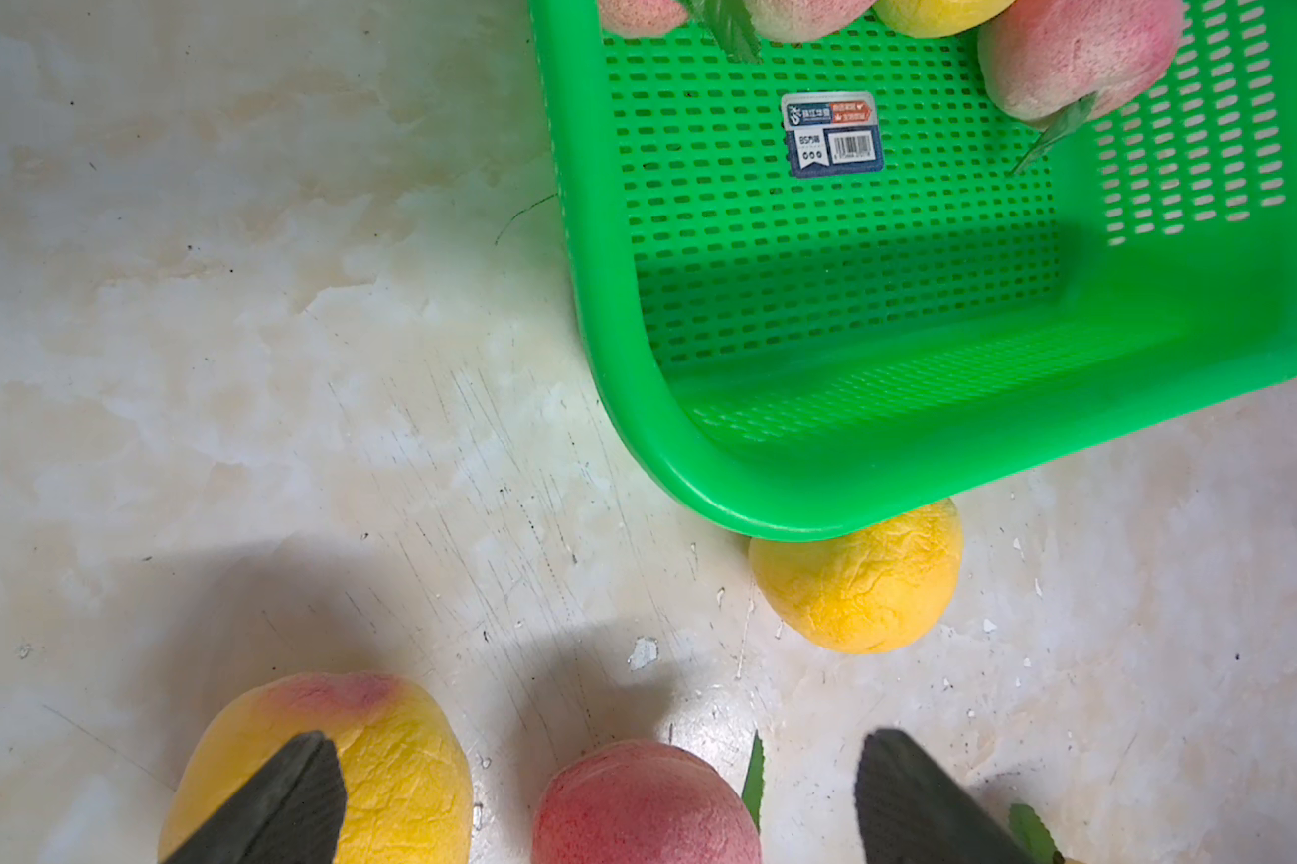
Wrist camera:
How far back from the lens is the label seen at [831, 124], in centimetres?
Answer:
29.6 centimetres
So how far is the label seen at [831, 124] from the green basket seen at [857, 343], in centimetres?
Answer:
9.1 centimetres
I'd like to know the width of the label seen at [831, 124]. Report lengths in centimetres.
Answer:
3.5 centimetres
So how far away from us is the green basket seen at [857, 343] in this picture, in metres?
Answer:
0.298 metres
